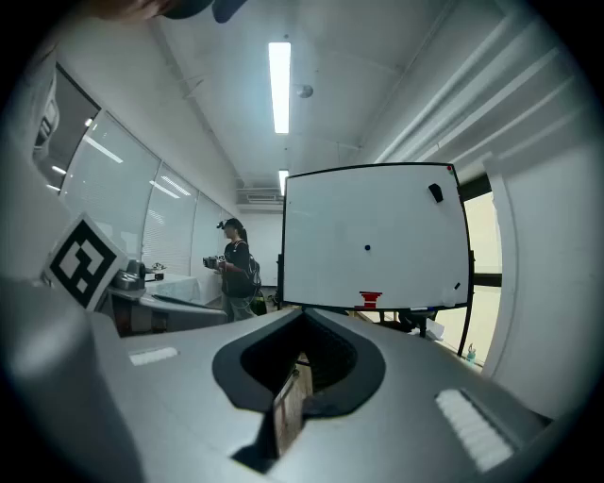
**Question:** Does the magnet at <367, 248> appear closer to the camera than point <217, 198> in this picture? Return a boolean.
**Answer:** true

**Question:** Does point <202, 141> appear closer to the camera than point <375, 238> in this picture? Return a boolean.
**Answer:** false

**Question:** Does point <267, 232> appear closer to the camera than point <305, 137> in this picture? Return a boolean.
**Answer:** false

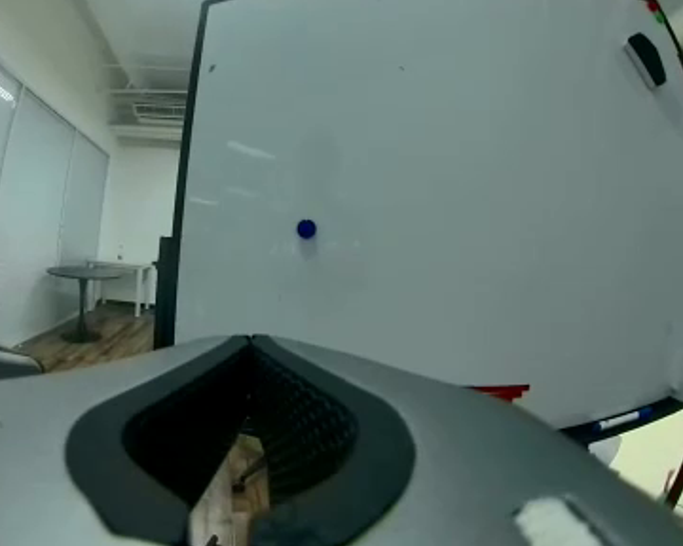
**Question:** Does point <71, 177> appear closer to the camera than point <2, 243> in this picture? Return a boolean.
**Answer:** false

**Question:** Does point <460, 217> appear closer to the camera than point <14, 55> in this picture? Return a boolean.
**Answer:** true

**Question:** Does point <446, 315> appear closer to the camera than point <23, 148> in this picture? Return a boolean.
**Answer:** true

